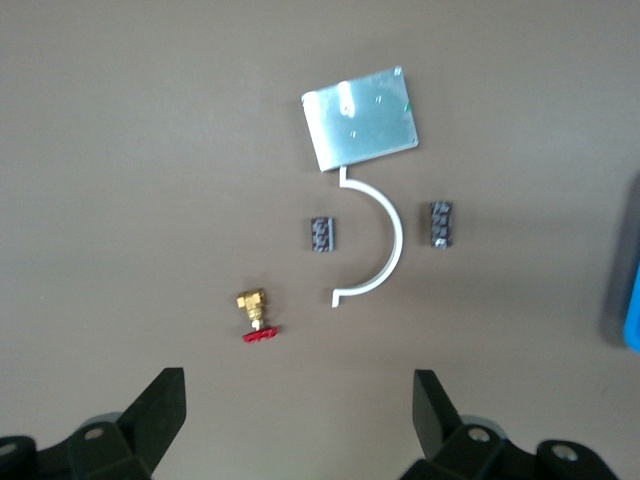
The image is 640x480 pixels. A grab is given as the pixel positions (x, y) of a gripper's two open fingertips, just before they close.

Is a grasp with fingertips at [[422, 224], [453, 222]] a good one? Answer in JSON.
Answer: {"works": true}

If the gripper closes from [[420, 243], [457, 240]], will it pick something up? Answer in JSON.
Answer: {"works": true}

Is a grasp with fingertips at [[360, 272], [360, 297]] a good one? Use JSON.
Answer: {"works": true}

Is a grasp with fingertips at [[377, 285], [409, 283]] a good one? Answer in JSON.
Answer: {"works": false, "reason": "finger_hits_object"}

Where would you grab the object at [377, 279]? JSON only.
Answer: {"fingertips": [[386, 239], [406, 241]]}

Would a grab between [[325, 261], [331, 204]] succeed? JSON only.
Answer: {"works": true}

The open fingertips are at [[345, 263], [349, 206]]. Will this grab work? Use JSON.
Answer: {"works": false, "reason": "misses"}

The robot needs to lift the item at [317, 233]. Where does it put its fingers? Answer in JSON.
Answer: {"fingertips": [[305, 232], [340, 232]]}

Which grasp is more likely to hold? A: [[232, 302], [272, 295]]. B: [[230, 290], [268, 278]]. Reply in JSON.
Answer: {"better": "A", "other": "misses"}

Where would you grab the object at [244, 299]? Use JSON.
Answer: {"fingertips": [[244, 315], [270, 310]]}

